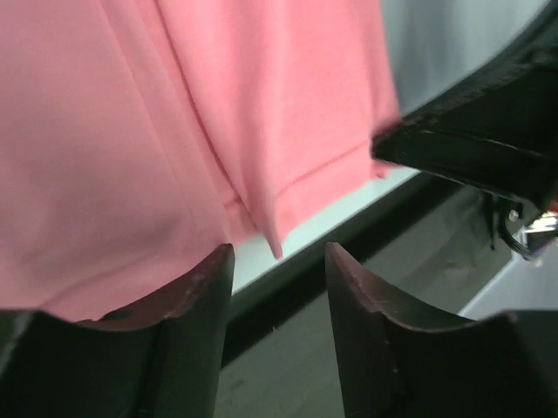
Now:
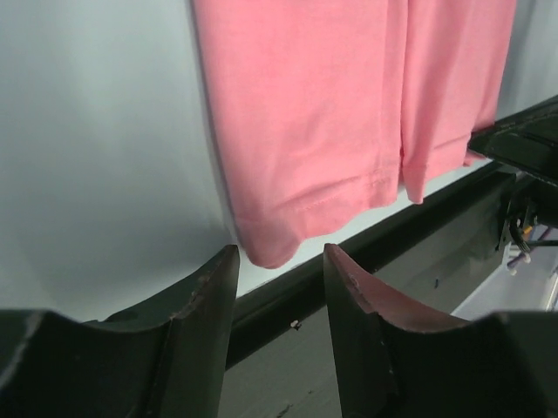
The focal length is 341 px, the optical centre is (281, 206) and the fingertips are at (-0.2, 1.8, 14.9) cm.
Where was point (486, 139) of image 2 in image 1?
[393, 143]
